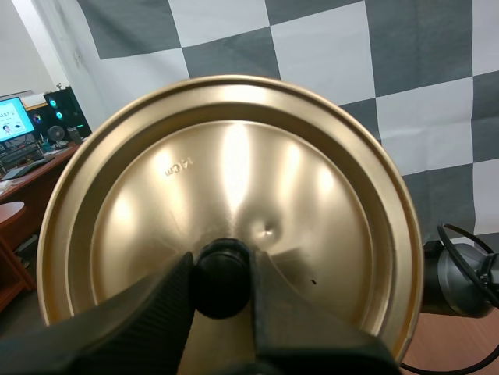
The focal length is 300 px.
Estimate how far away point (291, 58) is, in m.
0.524
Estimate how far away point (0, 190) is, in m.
2.290
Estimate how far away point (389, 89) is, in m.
0.526
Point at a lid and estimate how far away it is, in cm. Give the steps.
Pixel: (253, 160)
Opposite edges: (54, 190), (417, 227)
Size in pixels = √((417 − 54)² + (227 − 190)²) = 365 px
Actual size ≈ 17.2 cm
Distance = focal length × actual size / size in pixels = 300 × 17.2 / 365 = 14.1 cm
